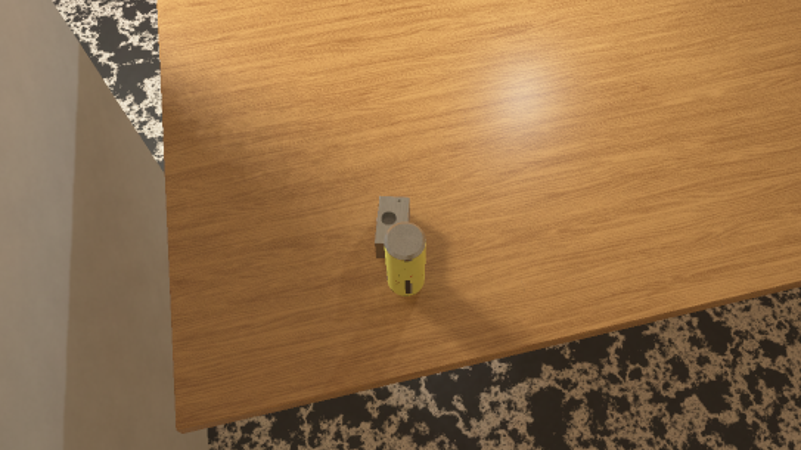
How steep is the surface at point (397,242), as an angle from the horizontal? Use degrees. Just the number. 1
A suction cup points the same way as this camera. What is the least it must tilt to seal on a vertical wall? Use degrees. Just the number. 63
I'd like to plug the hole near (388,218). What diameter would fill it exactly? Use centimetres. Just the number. 2
